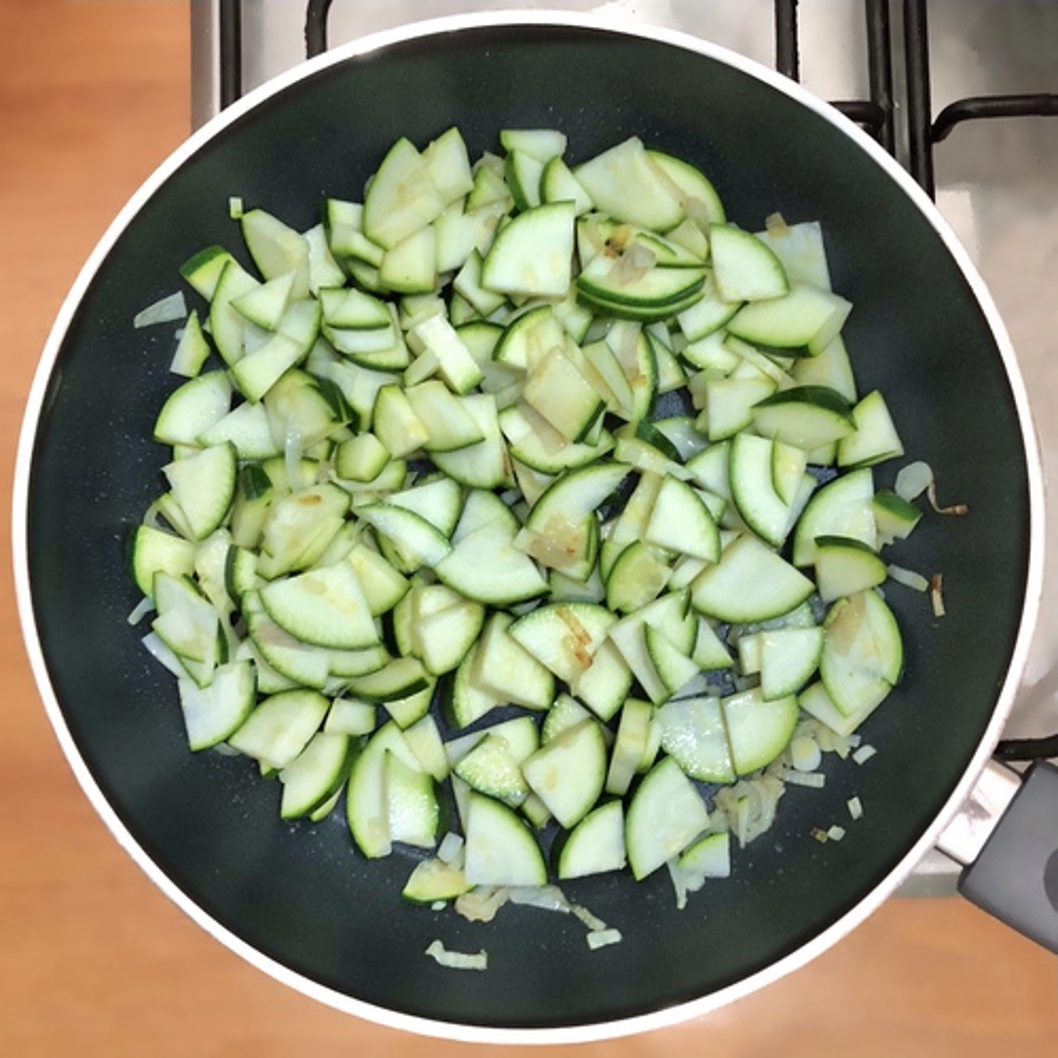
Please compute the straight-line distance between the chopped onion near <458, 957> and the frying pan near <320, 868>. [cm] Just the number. 4.7
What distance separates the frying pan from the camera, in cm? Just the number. 49.4
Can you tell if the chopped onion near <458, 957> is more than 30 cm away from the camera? Yes
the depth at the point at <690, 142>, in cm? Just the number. 47.7
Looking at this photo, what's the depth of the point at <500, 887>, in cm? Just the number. 48.6
